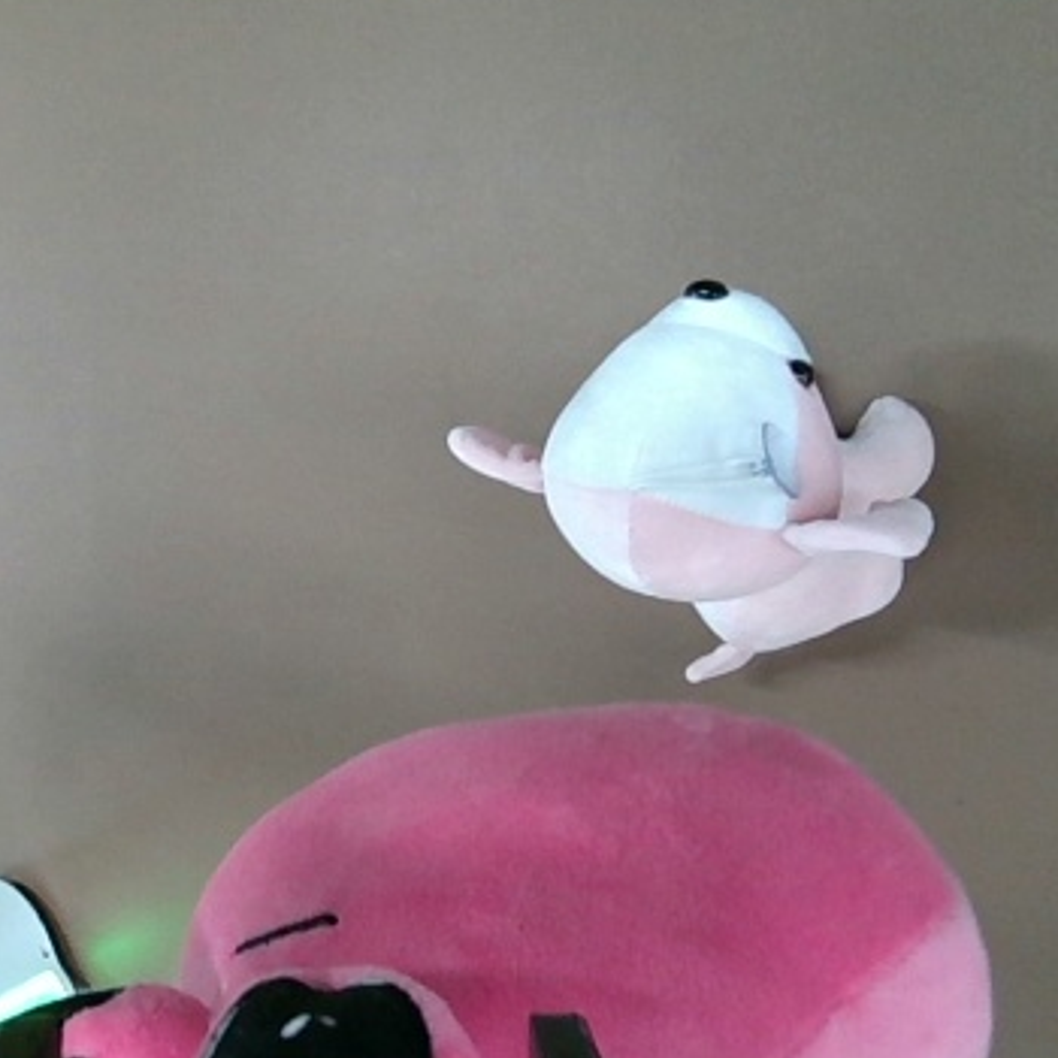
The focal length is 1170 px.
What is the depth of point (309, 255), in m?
0.692
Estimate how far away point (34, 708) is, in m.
0.984
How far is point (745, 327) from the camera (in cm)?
39.6
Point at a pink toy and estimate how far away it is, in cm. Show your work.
Position in the image: (696, 473)
Opposite edges: (612, 578), (811, 371)
Span in pixels = √((811 - 612)² + (578 - 371)²) = 287 px
Physical span ≈ 9.7 cm
Depth = focal length · physical span / span in pixels = 1170 · 9.7 / 287 = 39.5 cm
